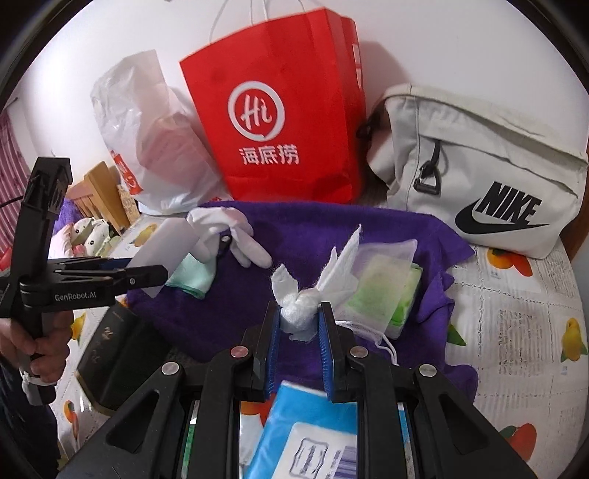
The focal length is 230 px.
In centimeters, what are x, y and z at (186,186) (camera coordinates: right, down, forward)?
(-19.8, -11.3, 35.2)

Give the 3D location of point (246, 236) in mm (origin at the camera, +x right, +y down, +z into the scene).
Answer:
(-64, -17, 267)

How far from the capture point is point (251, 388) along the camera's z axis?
0.062 metres

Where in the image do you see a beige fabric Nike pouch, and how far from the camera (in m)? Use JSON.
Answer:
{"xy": [478, 177], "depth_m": 0.178}

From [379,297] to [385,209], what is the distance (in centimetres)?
12.4

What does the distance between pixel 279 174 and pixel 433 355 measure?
287 mm

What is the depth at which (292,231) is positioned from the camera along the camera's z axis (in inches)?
11.81

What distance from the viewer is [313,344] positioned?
0.191 m

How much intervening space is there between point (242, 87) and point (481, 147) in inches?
11.29

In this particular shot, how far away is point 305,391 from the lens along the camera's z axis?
0.119 m

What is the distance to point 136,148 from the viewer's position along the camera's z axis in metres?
0.261

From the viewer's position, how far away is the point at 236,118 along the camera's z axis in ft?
0.859

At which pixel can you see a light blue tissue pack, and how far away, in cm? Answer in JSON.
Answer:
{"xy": [313, 435], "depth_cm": 9.9}

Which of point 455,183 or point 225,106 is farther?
point 225,106

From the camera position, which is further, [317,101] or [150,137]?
[150,137]

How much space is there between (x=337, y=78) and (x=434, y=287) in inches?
8.95

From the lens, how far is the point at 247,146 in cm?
29.3

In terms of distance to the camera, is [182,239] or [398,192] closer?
[182,239]

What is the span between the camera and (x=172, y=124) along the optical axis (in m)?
0.304

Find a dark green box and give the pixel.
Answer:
(110, 354)

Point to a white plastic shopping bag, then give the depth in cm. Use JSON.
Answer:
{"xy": [147, 140], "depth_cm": 27.0}
